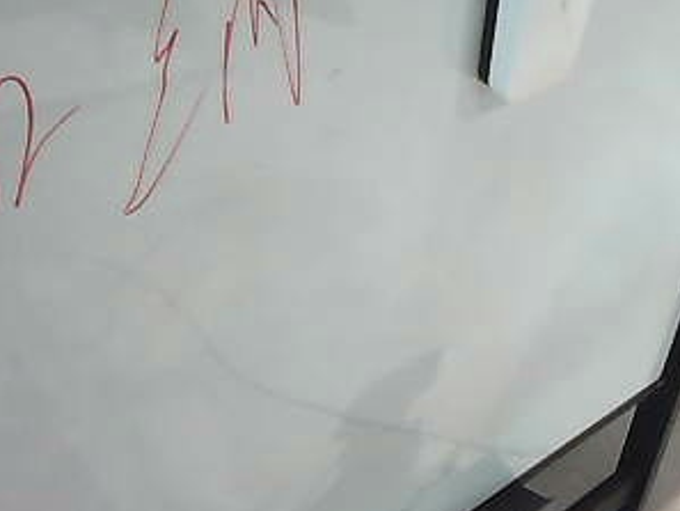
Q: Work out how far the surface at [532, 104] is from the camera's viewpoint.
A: Somewhere near 66.8 cm.
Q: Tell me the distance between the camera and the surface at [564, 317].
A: 86.2 cm, roughly.
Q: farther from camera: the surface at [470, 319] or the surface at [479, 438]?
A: Looks like the surface at [479, 438].
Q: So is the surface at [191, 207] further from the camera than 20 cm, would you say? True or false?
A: true
